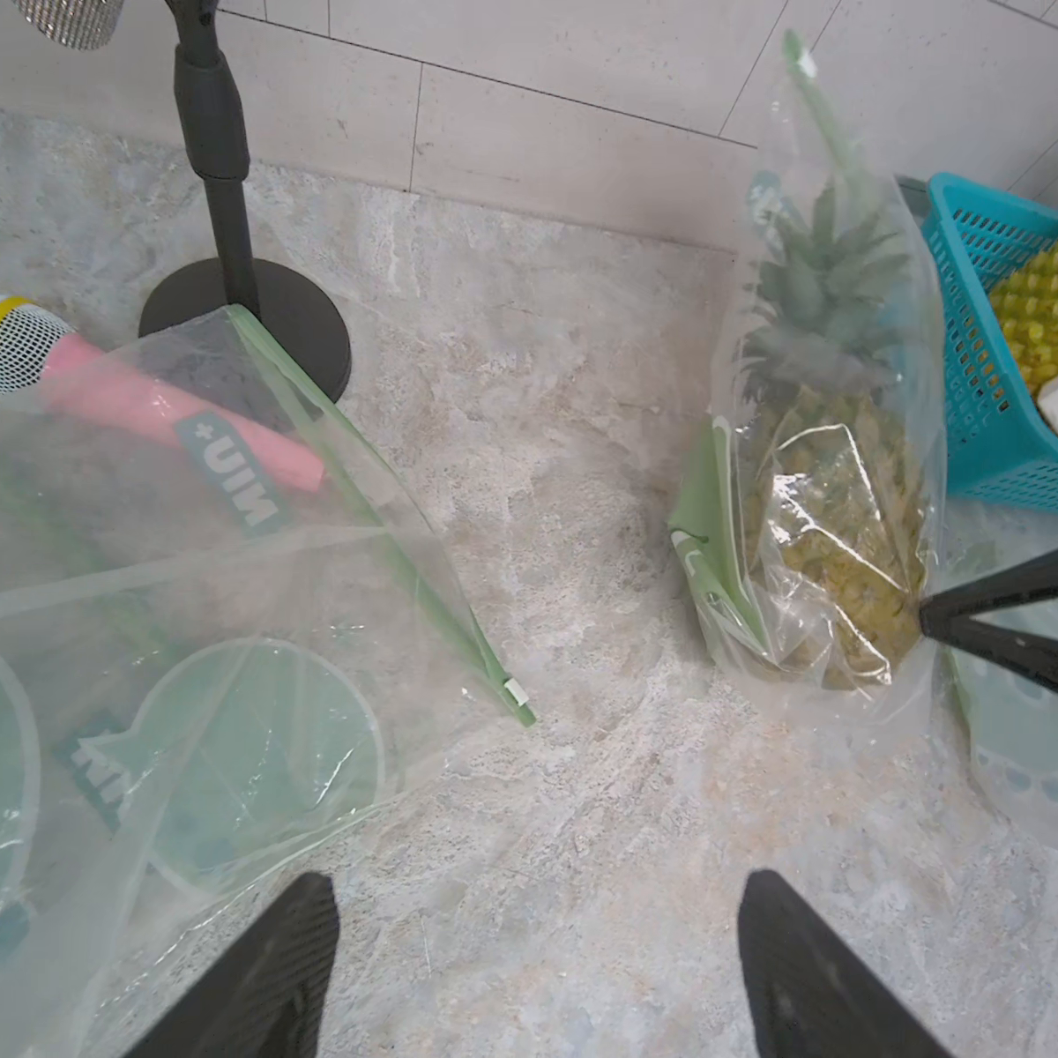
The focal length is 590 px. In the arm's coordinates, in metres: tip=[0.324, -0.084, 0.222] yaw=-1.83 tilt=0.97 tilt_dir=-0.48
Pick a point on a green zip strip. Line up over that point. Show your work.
Green zip strip: pixel (499, 681)
Spot straight below the gripper: (407, 880)
Error right in the picture ≈ 0.039 m
Error up in the picture ≈ 0.089 m
Picture right, in the arm's axes = (cos(yaw), sin(yaw)) = (cos(-1.83), sin(-1.83)) = (-0.256, -0.967)
Picture up, in the arm's axes = (-sin(yaw), cos(yaw)) = (0.967, -0.256)
Move = error right × picture right + error up × picture up = 0.039 × (-0.256, -0.967) + 0.089 × (0.967, -0.256) = (0.076, -0.060) m
New position = tip + move = (0.324, -0.084) + (0.076, -0.060) = (0.400, -0.144) m
Length of the move = √(0.076² + (-0.060)²) = 0.097 m
Lined up to begin with (within 0.02 m)? 0.097 ≥ 0.02, so no
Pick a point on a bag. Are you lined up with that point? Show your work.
Bag: pixel (100, 629)
Spot straight below the gripper: (407, 880)
Error right in the picture ≈ -0.149 m
Error up in the picture ≈ 0.097 m
Picture right, in the arm's axes = (cos(yaw), sin(yaw)) = (cos(-1.83), sin(-1.83)) = (-0.256, -0.967)
Picture up, in the arm's axes = (-sin(yaw), cos(yaw)) = (0.967, -0.256)
Move = error right × picture right + error up × picture up = -0.149 × (-0.256, -0.967) + 0.097 × (0.967, -0.256) = (0.132, 0.119) m
New position = tip + move = (0.324, -0.084) + (0.132, 0.119) = (0.456, 0.035) m
Length of the move = √(0.132² + 0.119²) = 0.178 m
Lined up (within 0.02 m)? 0.178 ≥ 0.02, so no
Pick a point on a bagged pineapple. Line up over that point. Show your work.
Bagged pineapple: pixel (810, 497)
Spot straight below the gripper: (407, 880)
Error right in the picture ≈ 0.172 m
Error up in the picture ≈ 0.159 m
Picture right, in the arm's axes = (cos(yaw), sin(yaw)) = (cos(-1.83), sin(-1.83)) = (-0.256, -0.967)
Picture up, in the arm's axes = (-sin(yaw), cos(yaw)) = (0.967, -0.256)
Move = error right × picture right + error up × picture up = 0.172 × (-0.256, -0.967) + 0.159 × (0.967, -0.256) = (0.110, -0.207) m
New position = tip + move = (0.324, -0.084) + (0.110, -0.207) = (0.434, -0.291) m
Length of the move = √(0.110² + (-0.207)²) = 0.234 m
Lined up to begin with (within 0.02 m)? 0.234 ≥ 0.02, so no
